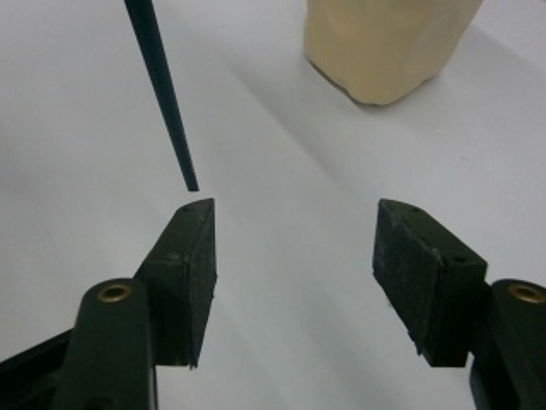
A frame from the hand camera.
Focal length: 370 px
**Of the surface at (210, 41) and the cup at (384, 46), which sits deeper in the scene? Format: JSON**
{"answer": "surface at (210, 41)"}

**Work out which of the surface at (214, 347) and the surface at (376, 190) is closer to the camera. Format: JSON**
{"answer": "surface at (214, 347)"}

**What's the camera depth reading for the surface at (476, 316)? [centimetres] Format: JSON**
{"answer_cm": 7.4}

